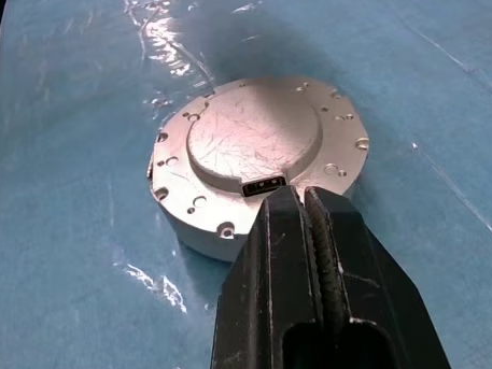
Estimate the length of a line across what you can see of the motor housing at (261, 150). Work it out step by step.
Physical span ≈ 9.1 cm
Opposite edges: (163, 210), (348, 99)
Span in pixels = sqrt((348 - 163)^2 + (210 - 99)^2) = 216 px
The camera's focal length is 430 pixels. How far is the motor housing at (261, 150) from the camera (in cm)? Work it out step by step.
Distance from the camera = focal length * physical span / span in pixels = 430 * 9.1 / 216 = 18.1 cm
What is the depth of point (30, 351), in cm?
17.2
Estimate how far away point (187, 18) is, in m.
0.364
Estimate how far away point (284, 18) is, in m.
0.333
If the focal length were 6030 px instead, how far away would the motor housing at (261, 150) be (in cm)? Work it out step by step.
Distance from the camera = focal length * physical span / span in pixels = 6030 * 9.1 / 216 = 254.0 cm
